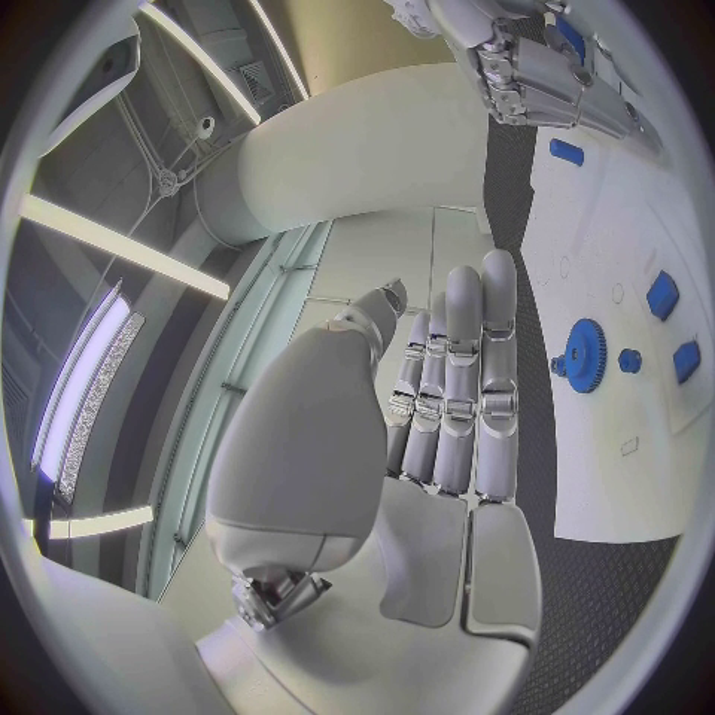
[request] Compared with point (250, 192), is point (362, 179) farther from the camera? (Y/N)
[reply] N
[request] how far apart point (250, 192) and point (273, 183)
Measure in metres.
[reply] 0.23 metres
[request] how far is it point (450, 212) to point (246, 362)
Measure in metres.
[reply] 2.09 metres
[request] Quick one: point (301, 219) or point (450, 212), which is farther out from the camera?
[reply] point (450, 212)
[request] I need to know which of point (319, 259) and point (273, 183) is farther from the camera.
[reply] point (319, 259)
